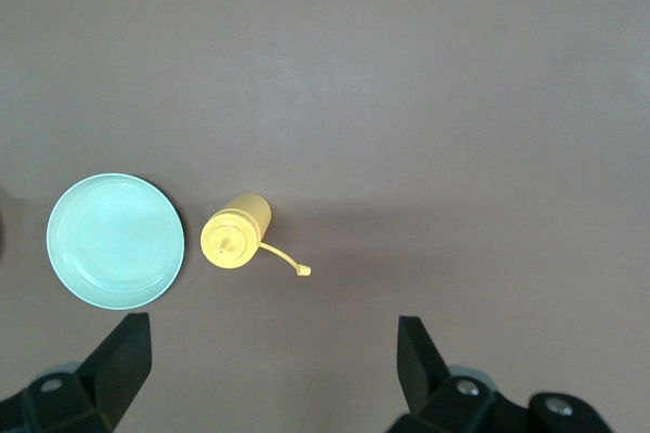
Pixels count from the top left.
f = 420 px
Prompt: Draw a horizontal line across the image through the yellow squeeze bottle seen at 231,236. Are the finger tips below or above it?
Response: Below

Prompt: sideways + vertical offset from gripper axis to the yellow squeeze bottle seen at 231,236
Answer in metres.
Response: Left 0.065 metres, down 0.040 metres

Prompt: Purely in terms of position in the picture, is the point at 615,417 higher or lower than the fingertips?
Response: Lower

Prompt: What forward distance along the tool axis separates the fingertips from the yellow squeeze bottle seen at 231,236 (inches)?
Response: ~11.1 inches

